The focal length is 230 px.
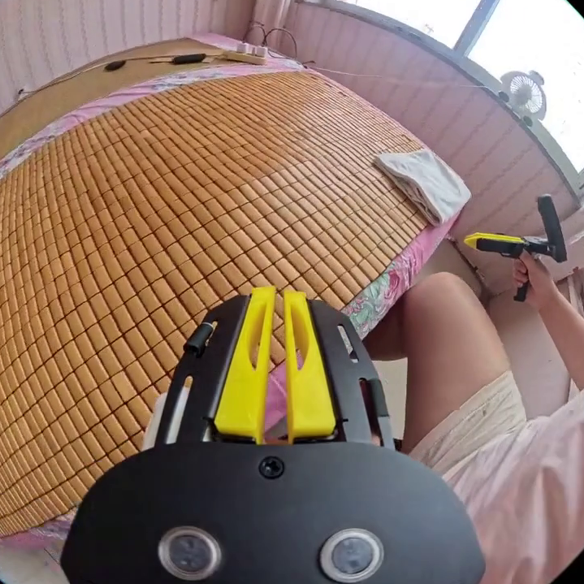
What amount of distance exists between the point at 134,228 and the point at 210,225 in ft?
0.456

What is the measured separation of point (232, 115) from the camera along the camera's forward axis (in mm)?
513

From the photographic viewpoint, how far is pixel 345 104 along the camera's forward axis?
27.79 inches

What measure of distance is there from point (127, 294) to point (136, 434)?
20.2cm

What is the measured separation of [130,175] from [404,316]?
2.108 ft

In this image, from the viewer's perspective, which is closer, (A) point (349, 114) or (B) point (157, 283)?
(B) point (157, 283)

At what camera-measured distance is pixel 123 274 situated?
0.976 ft

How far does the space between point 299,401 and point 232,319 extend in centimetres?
4.6

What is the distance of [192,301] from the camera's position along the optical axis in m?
0.312

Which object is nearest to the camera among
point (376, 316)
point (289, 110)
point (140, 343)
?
point (140, 343)

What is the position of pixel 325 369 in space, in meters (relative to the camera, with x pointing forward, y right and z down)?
(0.080, 0.012, 0.028)

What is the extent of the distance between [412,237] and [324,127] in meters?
0.425

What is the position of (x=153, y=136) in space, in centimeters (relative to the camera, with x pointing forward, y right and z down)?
(42.0, -33.7, -38.6)

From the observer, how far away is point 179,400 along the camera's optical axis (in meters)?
0.065

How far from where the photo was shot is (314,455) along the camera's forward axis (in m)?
0.050

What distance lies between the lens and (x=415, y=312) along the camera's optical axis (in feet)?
1.361

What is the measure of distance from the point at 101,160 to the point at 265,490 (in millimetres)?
643

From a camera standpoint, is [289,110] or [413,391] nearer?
[413,391]

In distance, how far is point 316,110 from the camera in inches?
24.60

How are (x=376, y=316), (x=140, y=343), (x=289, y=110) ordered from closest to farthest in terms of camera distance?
1. (x=140, y=343)
2. (x=376, y=316)
3. (x=289, y=110)

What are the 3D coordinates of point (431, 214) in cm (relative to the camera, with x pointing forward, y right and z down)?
(53.3, 37.9, -20.7)

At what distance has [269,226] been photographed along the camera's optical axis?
15.47 inches

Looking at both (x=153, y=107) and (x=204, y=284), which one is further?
(x=153, y=107)
